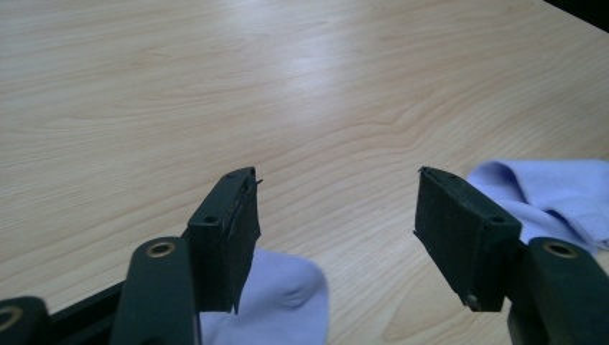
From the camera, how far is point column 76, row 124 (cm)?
22.8 cm.

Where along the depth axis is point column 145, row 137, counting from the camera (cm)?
22.6 cm.

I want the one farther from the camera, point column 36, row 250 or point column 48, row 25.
Point column 48, row 25.

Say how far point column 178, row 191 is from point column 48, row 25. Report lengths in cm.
25.1 cm.

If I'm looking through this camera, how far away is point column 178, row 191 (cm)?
20.1 cm.

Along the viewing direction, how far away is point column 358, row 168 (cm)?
22.2 cm.

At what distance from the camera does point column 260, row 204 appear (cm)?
19.9 cm.

